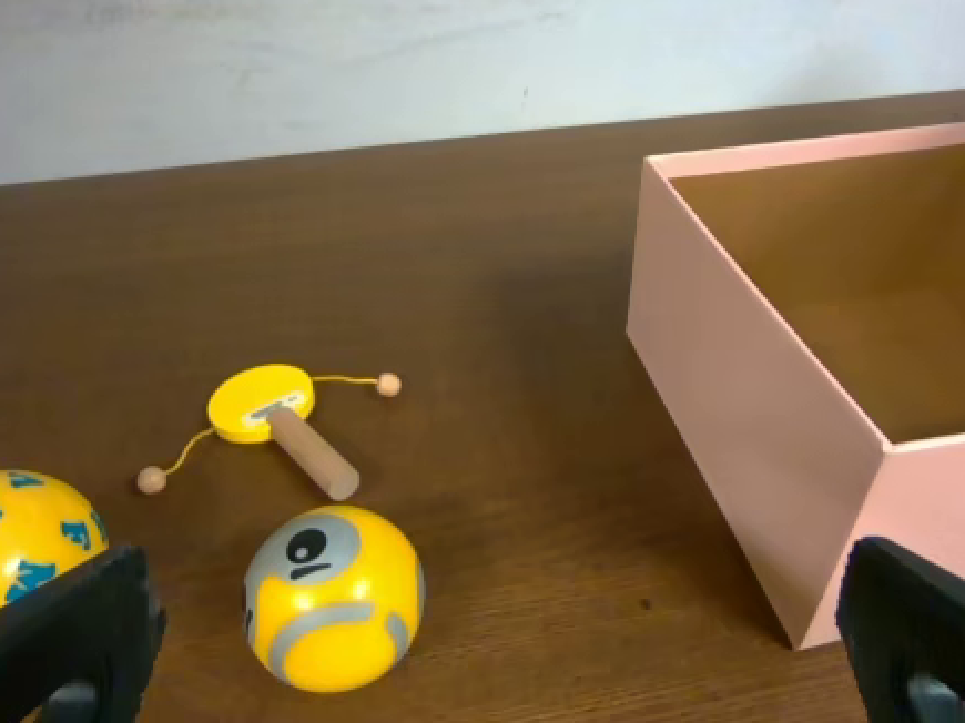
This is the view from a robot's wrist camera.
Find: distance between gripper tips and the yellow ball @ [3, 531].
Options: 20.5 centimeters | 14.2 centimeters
20.5 centimeters
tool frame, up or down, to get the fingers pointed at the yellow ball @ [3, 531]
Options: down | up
down
